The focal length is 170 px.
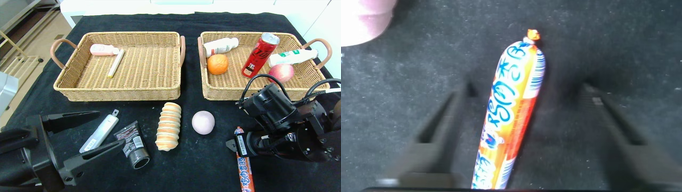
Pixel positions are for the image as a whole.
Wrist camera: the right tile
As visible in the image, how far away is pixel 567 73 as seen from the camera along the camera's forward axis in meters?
0.113

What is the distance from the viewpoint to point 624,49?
10.5 cm

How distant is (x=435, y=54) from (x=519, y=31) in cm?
5.6

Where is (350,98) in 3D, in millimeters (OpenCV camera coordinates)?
(-120, 1, 129)

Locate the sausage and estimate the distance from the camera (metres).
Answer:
(511, 106), 0.103 metres

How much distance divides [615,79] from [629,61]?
13mm

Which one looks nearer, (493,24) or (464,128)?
(493,24)

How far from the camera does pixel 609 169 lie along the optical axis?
9.2cm

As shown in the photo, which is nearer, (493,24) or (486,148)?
(493,24)

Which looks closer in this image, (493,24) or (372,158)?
(493,24)

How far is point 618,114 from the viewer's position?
0.096 meters

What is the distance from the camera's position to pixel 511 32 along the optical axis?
0.103 metres

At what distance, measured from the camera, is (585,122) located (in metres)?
0.130

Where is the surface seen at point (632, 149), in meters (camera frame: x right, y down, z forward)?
(0.056, 0.024, 0.079)

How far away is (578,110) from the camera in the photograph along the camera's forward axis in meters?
0.126

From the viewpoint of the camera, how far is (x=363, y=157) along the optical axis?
0.514 feet

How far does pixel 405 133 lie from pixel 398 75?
0.051 metres

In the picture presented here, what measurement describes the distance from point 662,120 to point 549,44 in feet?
0.341
